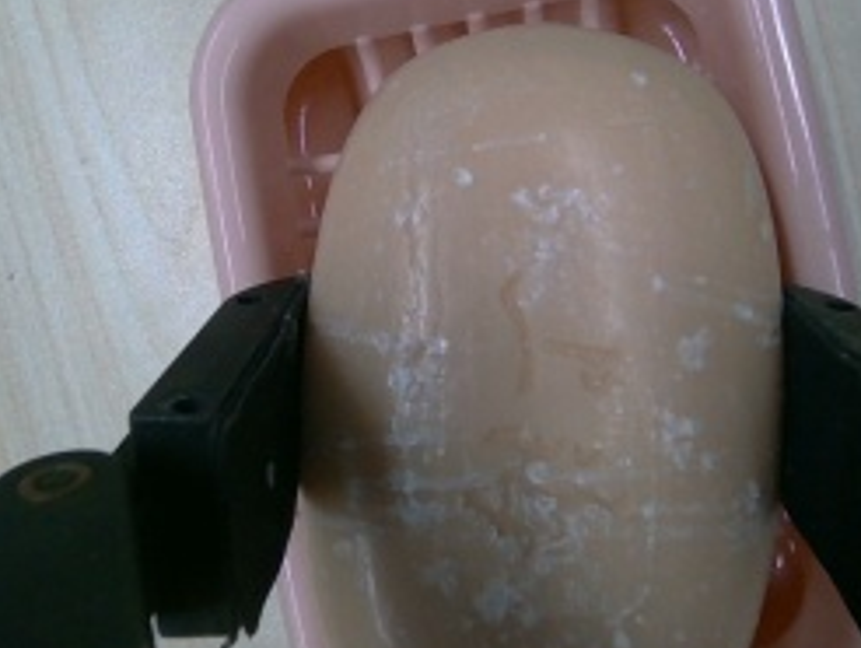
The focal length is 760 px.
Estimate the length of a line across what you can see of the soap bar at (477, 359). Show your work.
Actual size ≈ 5.0 cm
Opposite edges: (306, 359), (778, 359)
Size in the image = 778 - 306 = 472 px
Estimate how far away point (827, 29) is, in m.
0.133
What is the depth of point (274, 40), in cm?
10.7
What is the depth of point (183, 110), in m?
0.141
